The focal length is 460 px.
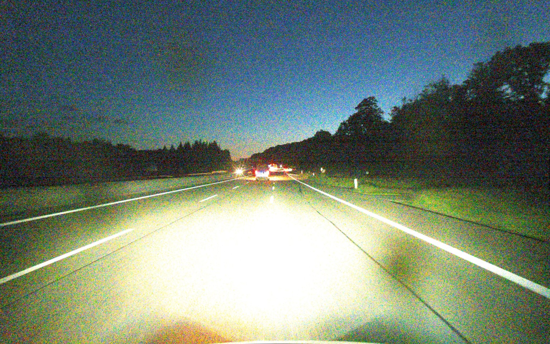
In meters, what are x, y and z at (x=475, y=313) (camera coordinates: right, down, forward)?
(2.23, 1.56, 5.26)

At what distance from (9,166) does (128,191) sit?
38.3 m

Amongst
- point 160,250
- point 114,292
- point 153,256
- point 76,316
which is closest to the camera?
point 76,316

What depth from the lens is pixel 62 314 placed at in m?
5.01

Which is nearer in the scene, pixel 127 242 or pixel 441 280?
pixel 441 280

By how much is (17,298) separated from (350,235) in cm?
785

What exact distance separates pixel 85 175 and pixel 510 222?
232 feet

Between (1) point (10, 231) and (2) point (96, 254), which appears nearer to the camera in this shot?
(2) point (96, 254)

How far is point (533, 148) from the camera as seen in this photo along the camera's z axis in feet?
196

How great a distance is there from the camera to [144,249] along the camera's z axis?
9.19 metres

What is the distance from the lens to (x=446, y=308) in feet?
17.9

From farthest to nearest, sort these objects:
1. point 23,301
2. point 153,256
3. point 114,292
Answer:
point 153,256
point 114,292
point 23,301

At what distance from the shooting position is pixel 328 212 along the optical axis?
18.1m

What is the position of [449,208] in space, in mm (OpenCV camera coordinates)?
(7250, 1582, 19747)

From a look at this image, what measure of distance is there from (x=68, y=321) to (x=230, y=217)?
11232 mm

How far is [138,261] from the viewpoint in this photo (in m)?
8.01

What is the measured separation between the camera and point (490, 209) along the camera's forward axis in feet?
57.4

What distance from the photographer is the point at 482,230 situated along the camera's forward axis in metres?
13.0

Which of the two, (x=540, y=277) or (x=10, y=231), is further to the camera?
(x=10, y=231)

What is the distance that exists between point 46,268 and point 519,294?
6981 mm

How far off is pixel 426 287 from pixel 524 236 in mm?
7340

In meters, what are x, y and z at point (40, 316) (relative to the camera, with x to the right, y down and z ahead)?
(-2.56, 1.50, 4.95)

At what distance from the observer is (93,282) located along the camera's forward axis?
6448 mm
